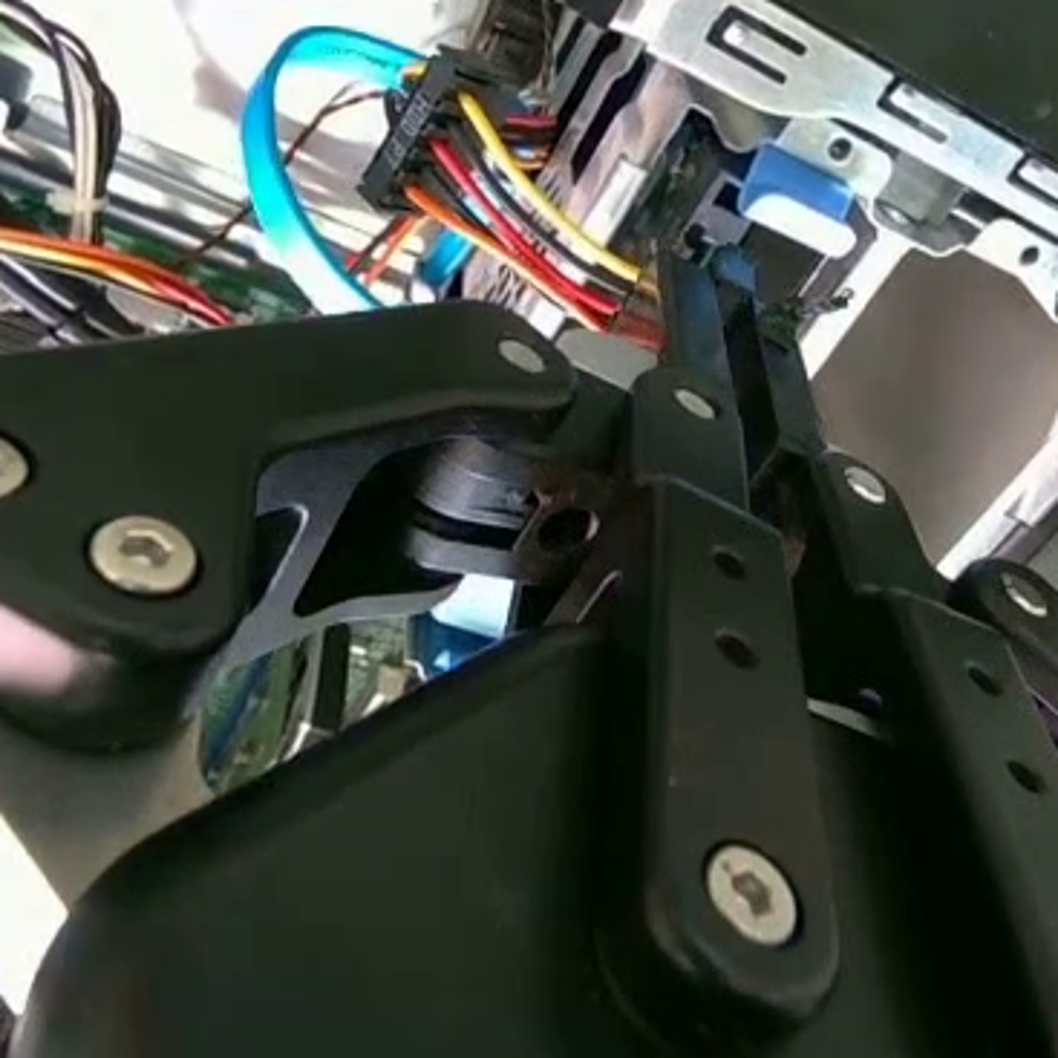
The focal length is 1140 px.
(1) How wide must the gripper open to fit around the blue bracket in cm?
Solution: 1.1
(2) What's the depth of the blue bracket in this frame in cm?
Solution: 16.1
